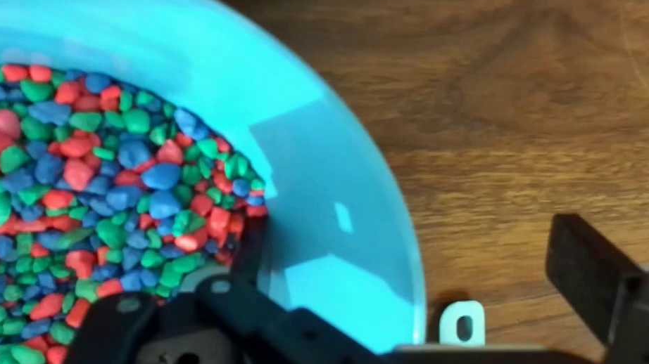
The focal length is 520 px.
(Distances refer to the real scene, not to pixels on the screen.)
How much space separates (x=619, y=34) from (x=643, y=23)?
0.039 feet

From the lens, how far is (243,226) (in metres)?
0.155

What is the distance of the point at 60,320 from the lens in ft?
0.506

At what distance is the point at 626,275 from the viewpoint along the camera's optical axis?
0.128 metres

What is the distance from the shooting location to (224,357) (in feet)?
0.381

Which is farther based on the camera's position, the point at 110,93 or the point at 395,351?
the point at 110,93

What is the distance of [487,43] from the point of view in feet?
0.597

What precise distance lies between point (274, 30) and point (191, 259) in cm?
7.4

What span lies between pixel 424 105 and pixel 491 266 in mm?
78

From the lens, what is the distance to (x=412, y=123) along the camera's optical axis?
18.1 cm

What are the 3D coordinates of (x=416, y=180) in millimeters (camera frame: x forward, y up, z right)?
(189, 0, 33)

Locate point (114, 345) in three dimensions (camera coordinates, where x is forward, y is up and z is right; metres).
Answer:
(0.096, -0.030, -0.039)

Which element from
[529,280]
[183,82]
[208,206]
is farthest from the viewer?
[529,280]

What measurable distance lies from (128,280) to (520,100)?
0.496ft

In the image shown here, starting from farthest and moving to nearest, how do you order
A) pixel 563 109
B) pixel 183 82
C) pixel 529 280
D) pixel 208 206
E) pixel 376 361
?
pixel 529 280 → pixel 563 109 → pixel 208 206 → pixel 183 82 → pixel 376 361

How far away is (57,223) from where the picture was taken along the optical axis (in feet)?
0.480

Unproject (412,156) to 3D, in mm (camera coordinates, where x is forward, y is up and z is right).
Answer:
(185, 9, 32)

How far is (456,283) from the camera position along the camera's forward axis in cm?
21.1

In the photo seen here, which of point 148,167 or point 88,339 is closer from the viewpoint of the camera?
point 88,339

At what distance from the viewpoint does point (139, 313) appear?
0.105 metres

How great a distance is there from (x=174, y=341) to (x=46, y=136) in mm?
70

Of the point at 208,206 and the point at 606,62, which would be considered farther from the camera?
the point at 606,62

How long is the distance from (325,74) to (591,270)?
3.72 inches
